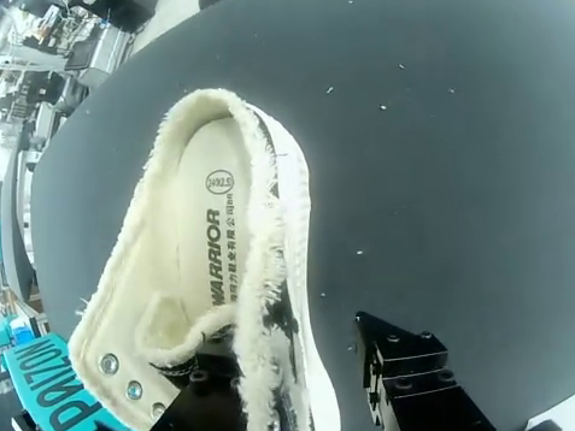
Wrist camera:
How far is the point at (493, 64) from where the picture was taken? Report lengths in centimeters.
9.6

How far does the point at (516, 252) lie from the point of view of this shot? Report lengths in centimeters.
9.6

depth from camera for the point at (494, 40)
Report lengths in centimeters.
9.4

Can you tell how far the point at (502, 279) is from the camera? Report lengths in centimeters.
9.9

What's the distance from my viewpoint to the printed insole near (205, 259)? Report lengths in centimeters.
12.3

please estimate depth for the point at (315, 145)
Report lengths in centimeters.
13.3

From the camera, how far is the point at (358, 307)? Report lengths in centimeters.
12.6

